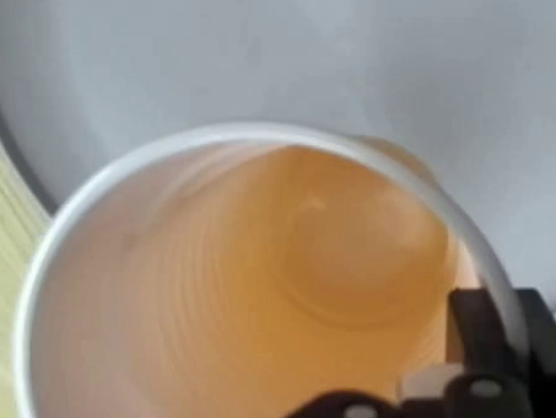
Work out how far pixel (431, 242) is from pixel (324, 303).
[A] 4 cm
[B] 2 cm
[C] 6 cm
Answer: [A]
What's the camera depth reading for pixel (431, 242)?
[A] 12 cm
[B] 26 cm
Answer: [B]
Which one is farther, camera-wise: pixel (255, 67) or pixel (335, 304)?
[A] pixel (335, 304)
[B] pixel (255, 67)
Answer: [B]
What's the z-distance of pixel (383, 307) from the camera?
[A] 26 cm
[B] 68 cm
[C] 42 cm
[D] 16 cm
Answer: [A]
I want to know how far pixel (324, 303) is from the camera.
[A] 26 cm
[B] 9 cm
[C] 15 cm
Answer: [A]
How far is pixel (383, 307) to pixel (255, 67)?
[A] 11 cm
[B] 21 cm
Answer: [A]
